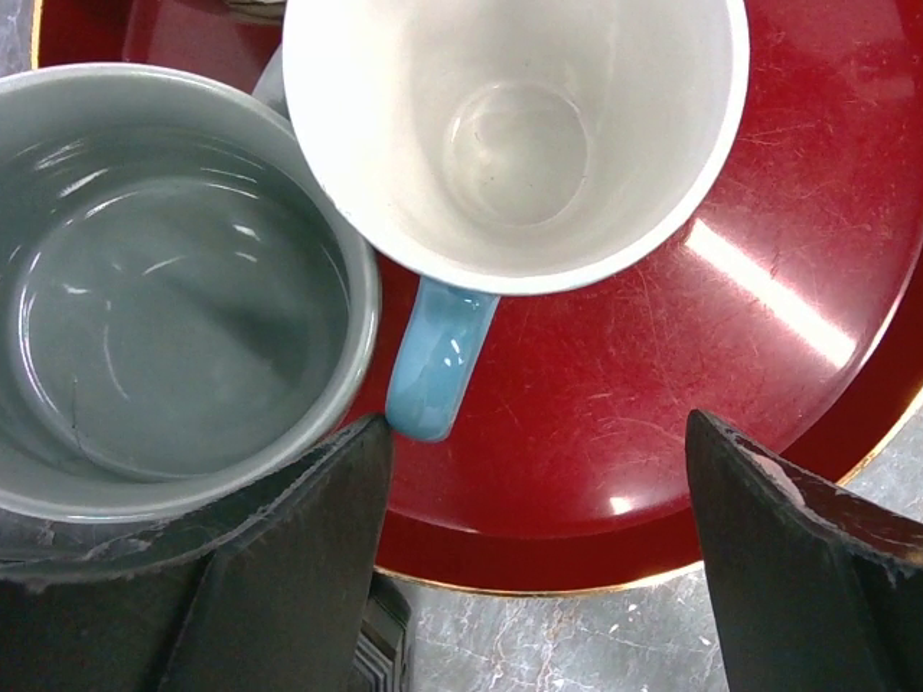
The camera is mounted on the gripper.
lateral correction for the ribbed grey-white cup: Left
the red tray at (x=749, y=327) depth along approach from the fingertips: 7 cm
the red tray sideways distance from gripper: 8 cm to the right
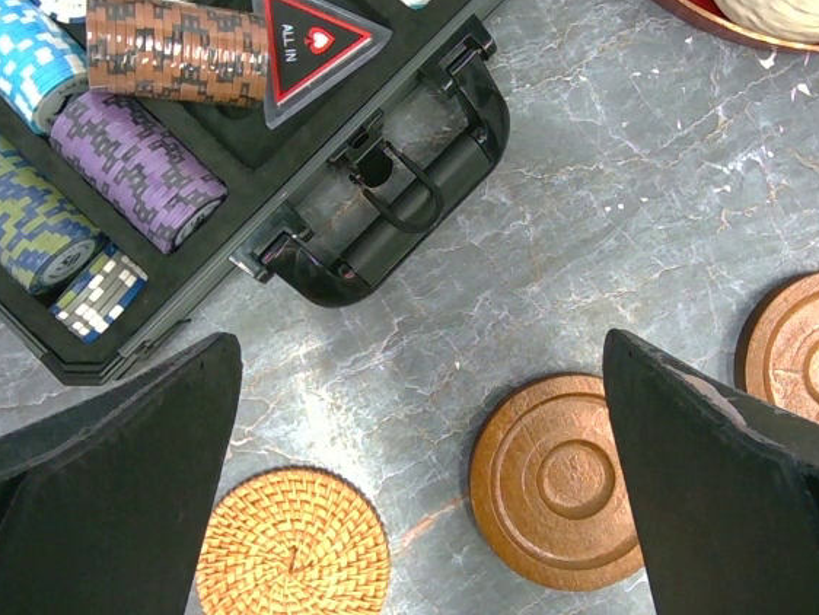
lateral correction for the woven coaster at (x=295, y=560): Left
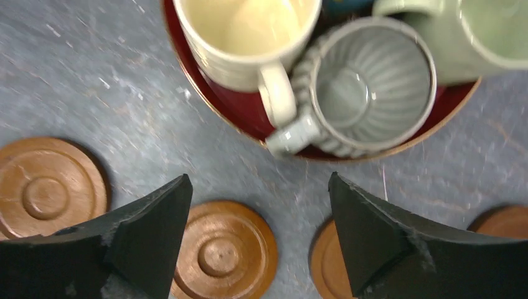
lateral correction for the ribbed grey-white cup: Right
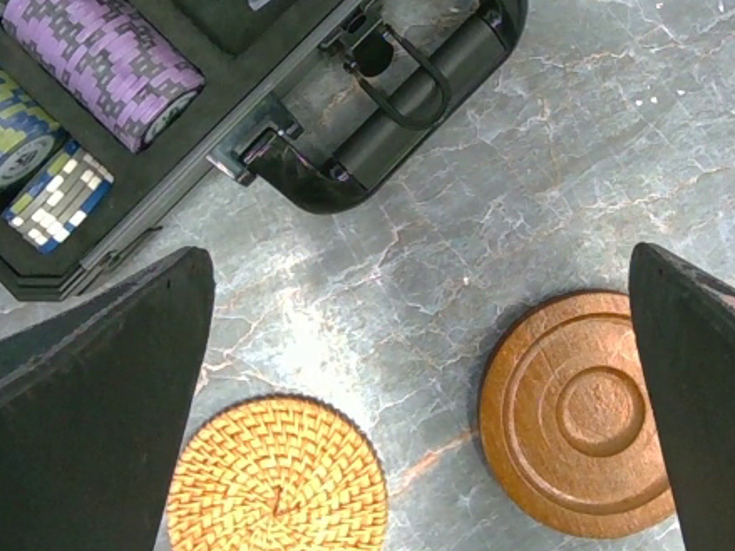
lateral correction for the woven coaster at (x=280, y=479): Left
